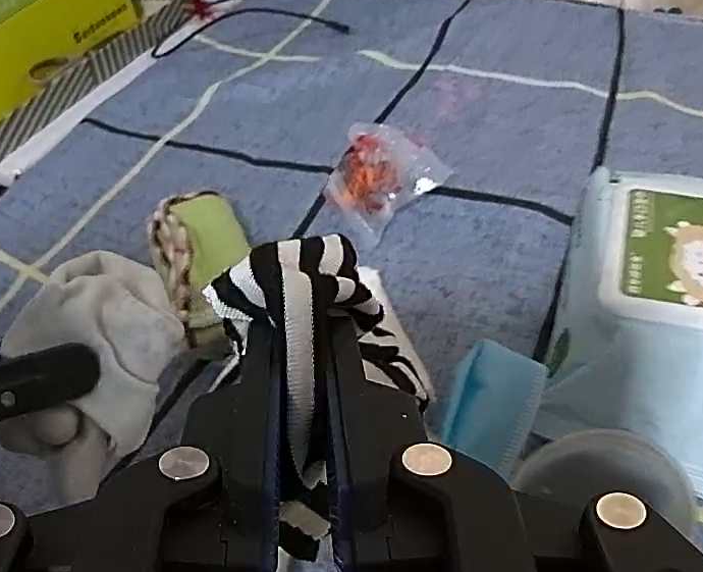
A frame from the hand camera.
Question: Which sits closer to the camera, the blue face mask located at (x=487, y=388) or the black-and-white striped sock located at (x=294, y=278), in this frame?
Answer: black-and-white striped sock

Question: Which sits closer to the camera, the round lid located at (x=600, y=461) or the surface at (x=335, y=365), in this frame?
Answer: surface at (x=335, y=365)

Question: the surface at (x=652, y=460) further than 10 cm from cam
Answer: Yep

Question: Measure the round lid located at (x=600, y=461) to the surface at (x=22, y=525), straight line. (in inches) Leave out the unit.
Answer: 7.5

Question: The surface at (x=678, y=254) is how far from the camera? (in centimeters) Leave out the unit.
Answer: 24.3

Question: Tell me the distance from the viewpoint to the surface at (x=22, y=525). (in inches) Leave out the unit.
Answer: 2.7

